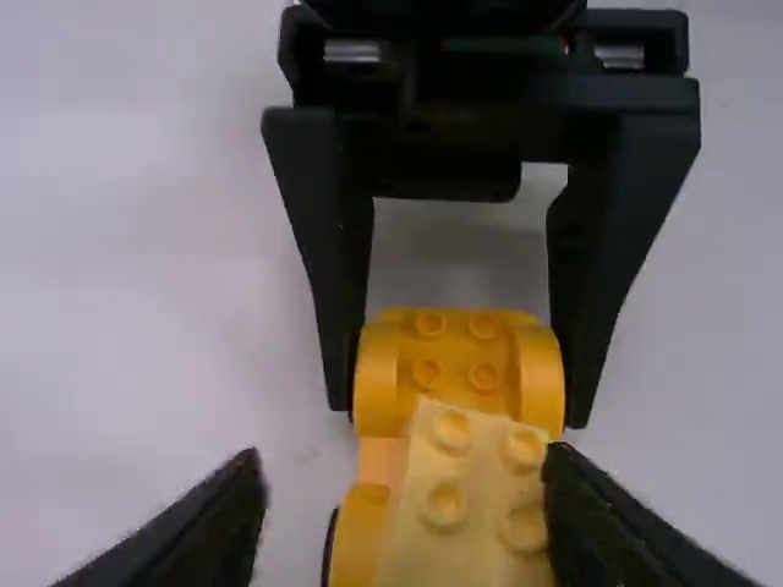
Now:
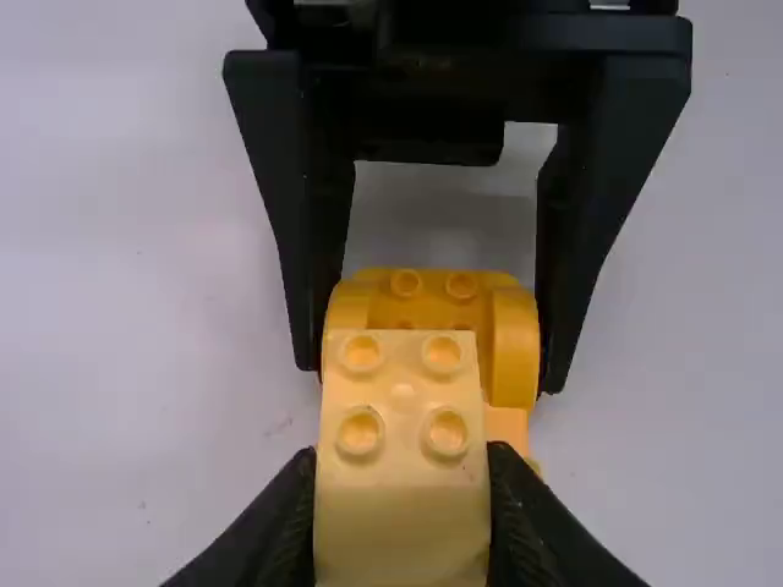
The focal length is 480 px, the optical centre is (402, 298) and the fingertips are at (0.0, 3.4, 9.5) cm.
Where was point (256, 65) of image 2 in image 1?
[295, 123]
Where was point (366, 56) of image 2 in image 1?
[391, 110]
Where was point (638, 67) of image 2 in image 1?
[650, 124]
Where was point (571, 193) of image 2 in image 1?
[586, 235]
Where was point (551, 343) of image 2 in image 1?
[574, 382]
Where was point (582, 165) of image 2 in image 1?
[599, 214]
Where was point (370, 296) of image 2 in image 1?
[397, 337]
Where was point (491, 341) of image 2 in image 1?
[517, 379]
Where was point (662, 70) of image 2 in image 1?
[675, 128]
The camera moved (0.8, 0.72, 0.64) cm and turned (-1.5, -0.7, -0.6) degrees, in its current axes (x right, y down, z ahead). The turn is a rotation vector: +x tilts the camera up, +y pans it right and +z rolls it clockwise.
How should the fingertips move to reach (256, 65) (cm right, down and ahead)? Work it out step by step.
Match in image 1: (295, 123)
Lens distortion: small
With the camera's turn undone = (295, 123) rotated by (1.5, 0.7, 0.6) degrees = (302, 108)
Shift in x = 302 - 256 = 46 px
Pixels from centre = 302 - 402 = -100 px
Depth = (focal length × move right - pixels from centre × move ahead) / shift = (480 × 0.8 - (-100) × 0.64) / 46 = (384 - (-64)) / 46 = 448 / 46 = 9.7 cm
Right of the camera = (x - centre x) × depth / focal length = (256 - 402) × 9.7 / 480 = -3.0 cm
Down from the camera = (y - centre y) × depth / focal length = (65 - 298) × 9.7 / 480 = -4.7 cm
Offset = (right, down, depth) - fingertips = (-3.0, -4.7, 9.7) - (0.0, 3.4, 9.5) = (-3.0, -8.1, 0.2) cm
Would the fingertips close on that exact spot? no
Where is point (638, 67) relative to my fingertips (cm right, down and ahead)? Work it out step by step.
Match in image 1: (650, 124)
Lens distortion: small
With the camera's turn undone = (650, 124) rotated by (1.5, 0.7, 0.6) degrees = (662, 111)
Shift in y = 111 - 67 = 44 px
Pixels from centre = 111 - 298 = -187 px
Depth = (focal length × move down - pixels from centre × move ahead) / shift = (480 × 0.72 - (-187) × 0.64) / 44 = (345.6 - (-119.68)) / 44 = 465.28 / 44 = 10.6 cm
Right of the camera = (x - centre x) × depth / focal length = (638 - 402) × 10.6 / 480 = 5.2 cm
Down from the camera = (y - centre y) × depth / focal length = (67 - 298) × 10.6 / 480 = -5.1 cm
Offset = (right, down, depth) - fingertips = (5.2, -5.1, 10.6) - (0.0, 3.4, 9.5) = (5.2, -8.5, 1.1) cm
Would the fingertips close on that exact spot? no
